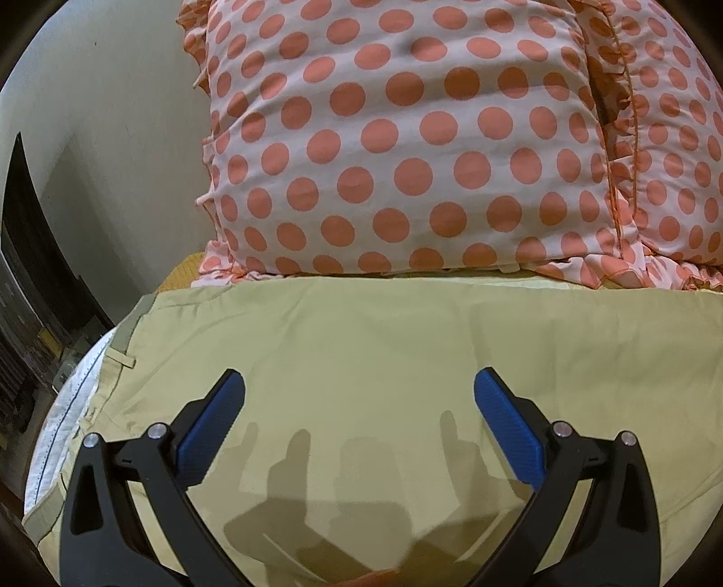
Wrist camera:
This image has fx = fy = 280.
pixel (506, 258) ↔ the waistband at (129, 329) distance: 390 mm
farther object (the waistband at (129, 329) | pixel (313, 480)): The waistband at (129, 329)
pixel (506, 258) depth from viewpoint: 199 mm
